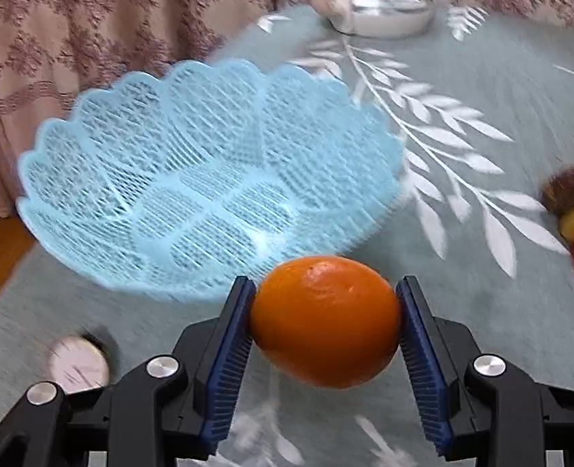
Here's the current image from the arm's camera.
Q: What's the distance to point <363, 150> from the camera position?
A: 253 mm.
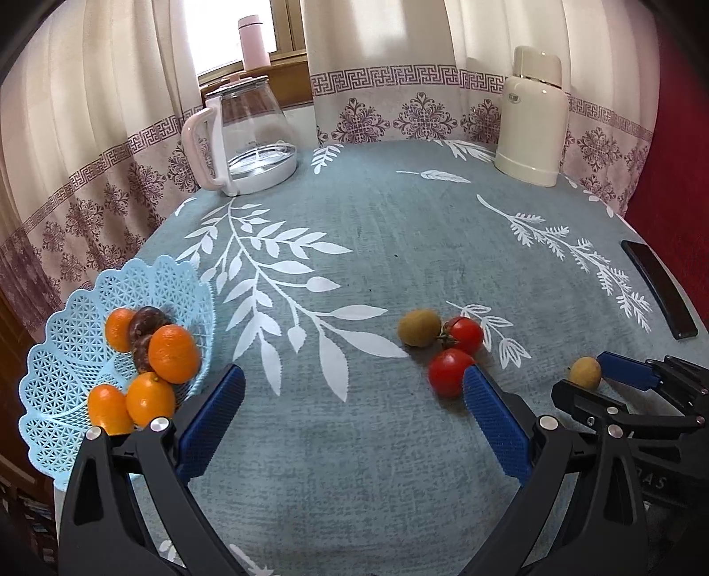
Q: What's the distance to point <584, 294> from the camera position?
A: 190 mm.
